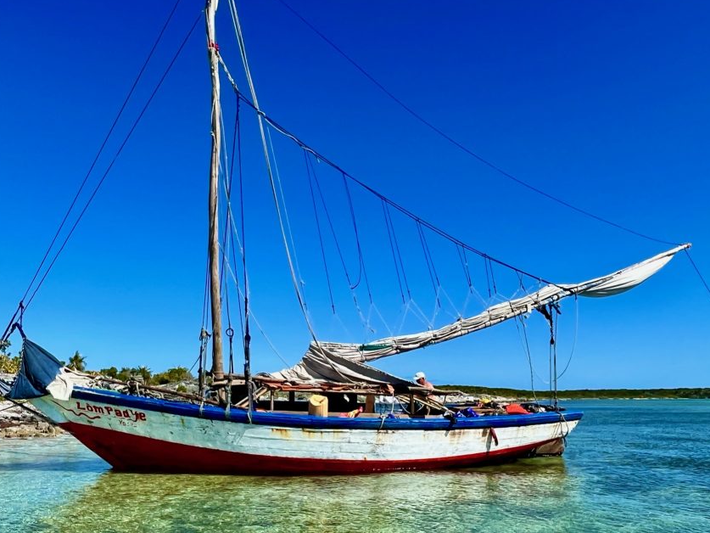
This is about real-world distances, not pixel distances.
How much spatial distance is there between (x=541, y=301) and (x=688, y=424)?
31449 mm

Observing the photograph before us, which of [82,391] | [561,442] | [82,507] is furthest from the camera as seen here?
[561,442]

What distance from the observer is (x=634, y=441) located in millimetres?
27964

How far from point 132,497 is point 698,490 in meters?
13.8

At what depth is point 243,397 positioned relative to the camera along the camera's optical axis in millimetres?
15033

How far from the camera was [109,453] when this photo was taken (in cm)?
1341

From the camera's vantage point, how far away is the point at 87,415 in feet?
41.9

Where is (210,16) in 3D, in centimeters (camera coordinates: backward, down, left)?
(-1760, -800, 465)

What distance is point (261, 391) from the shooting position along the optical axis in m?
14.0

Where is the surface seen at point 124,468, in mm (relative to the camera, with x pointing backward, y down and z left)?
(-13707, 5255, 6009)

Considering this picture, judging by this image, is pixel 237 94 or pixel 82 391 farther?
pixel 237 94

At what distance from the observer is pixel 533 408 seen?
20753mm

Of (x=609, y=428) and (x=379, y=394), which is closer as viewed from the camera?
(x=379, y=394)

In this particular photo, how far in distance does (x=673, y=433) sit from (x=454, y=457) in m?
25.4

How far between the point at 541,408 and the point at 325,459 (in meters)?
12.6

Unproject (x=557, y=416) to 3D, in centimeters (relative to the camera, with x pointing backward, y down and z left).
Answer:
(-1863, 518, -697)

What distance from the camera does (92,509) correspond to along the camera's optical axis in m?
9.97

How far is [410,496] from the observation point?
38.4ft

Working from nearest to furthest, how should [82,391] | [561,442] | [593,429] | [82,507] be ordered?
[82,507] → [82,391] → [561,442] → [593,429]

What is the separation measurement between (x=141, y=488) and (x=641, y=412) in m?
71.6

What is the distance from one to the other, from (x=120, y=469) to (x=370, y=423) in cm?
668

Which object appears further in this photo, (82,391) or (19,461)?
(19,461)

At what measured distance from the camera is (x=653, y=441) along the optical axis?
2801 centimetres
